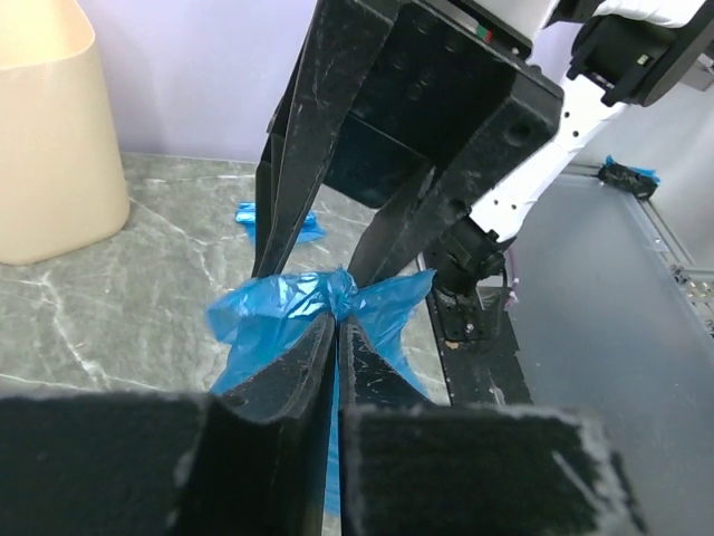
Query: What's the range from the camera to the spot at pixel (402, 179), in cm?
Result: Roughly 18.8 centimetres from the viewpoint.
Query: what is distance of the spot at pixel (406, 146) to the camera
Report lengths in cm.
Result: I'd say 17.2 centimetres.
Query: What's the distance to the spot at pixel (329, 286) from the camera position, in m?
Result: It's 0.156 metres away.
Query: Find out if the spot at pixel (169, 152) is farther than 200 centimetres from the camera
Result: nope
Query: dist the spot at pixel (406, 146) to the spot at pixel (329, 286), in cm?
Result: 6.4 centimetres or so.
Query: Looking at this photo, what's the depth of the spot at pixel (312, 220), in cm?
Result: About 68.8 centimetres.
